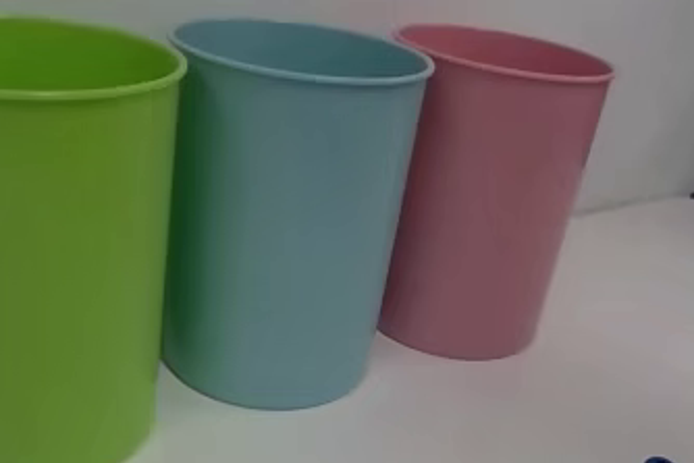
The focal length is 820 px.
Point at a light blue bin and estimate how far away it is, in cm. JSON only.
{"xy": [287, 183], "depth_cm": 46.2}
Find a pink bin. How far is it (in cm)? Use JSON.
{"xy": [499, 156], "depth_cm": 55.4}
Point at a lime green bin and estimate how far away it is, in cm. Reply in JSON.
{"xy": [15, 225], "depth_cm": 37.1}
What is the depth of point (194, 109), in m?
0.463
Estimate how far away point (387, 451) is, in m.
0.511
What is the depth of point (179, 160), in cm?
47.9
